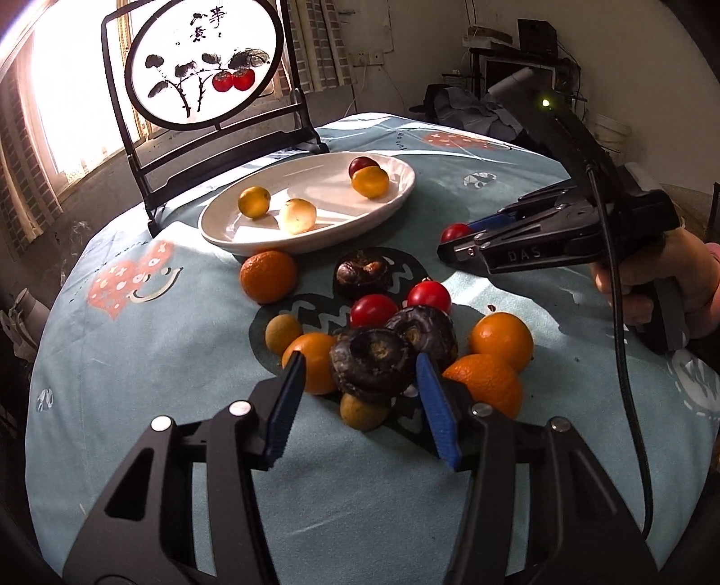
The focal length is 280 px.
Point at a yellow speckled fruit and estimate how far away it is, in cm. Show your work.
Location: (371, 181)
Opposite edges: (351, 182), (389, 182)
Apparent span = 389 − 351 = 38 px
Physical span ≈ 4.2 cm
Distance = focal length × physical span / apparent span = 280 × 4.2 / 38 = 30.9 cm
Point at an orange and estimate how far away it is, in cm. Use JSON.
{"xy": [491, 380], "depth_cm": 10.9}
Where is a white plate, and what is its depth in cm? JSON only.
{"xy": [318, 179], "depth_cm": 38.2}
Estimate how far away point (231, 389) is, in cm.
16.1
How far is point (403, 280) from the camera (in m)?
0.22
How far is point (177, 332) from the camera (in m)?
0.20
